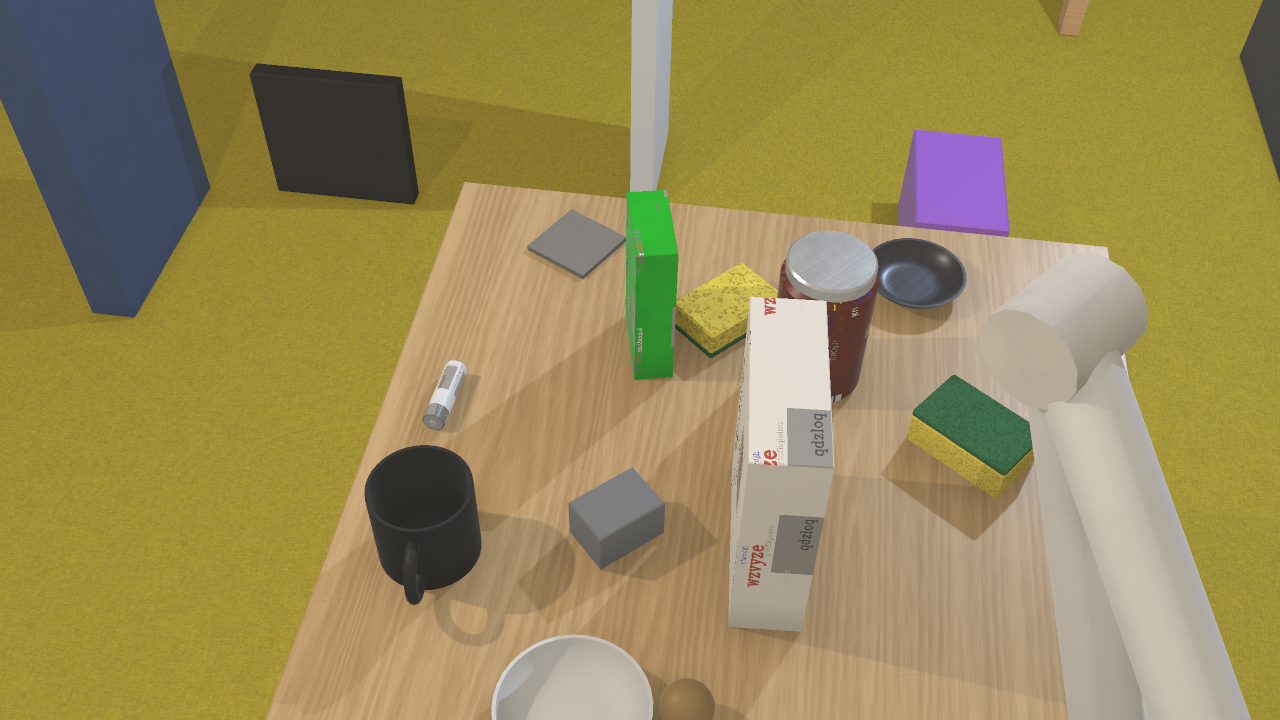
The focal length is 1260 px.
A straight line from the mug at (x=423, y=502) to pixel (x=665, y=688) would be 28.0 cm long.
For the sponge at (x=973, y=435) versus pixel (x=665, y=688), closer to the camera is pixel (x=665, y=688).
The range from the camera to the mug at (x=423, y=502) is 109.8 cm.
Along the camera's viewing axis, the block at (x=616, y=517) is 104.7 cm out.
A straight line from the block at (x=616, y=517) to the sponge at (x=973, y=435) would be 32.9 cm long.
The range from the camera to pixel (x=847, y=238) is 112.9 cm.
